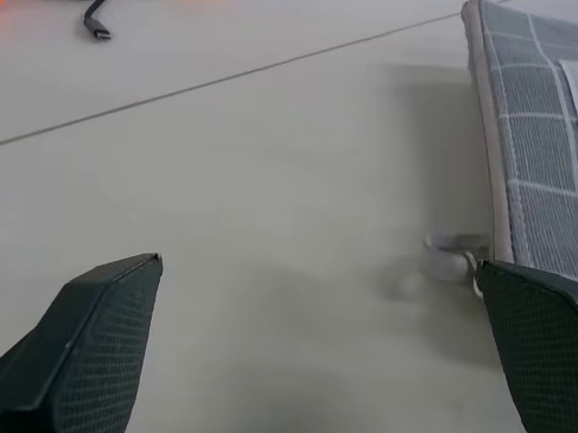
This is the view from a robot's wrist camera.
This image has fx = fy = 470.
camera to the point at column 528, row 21 distance pls
Round it. Spell it out. Answer: twenty-four centimetres
In this picture, how far from the camera is the point at column 101, row 280? Round it. Spell it out. Answer: eight centimetres
For this image, determine the depth of the point at column 510, row 43. Round it. Spell it out. Answer: twenty-two centimetres
Distance between the point at column 523, row 80 and the point at column 328, row 388 please
Round it. Spell it out. Answer: fifteen centimetres
Please report the distance between the lens and the point at column 523, row 80. Round it. Spell it out. Answer: nineteen centimetres
I want to know how far the point at column 108, row 298 is from the camera. Round it. Spell it out. Answer: seven centimetres
what is distance between the point at column 528, row 21 and the point at column 101, row 280
Round it. Spell it out. Answer: twenty-five centimetres
Where along the depth axis is the point at column 328, row 388, counting from the camera? Round it. Spell it out. Answer: twelve centimetres
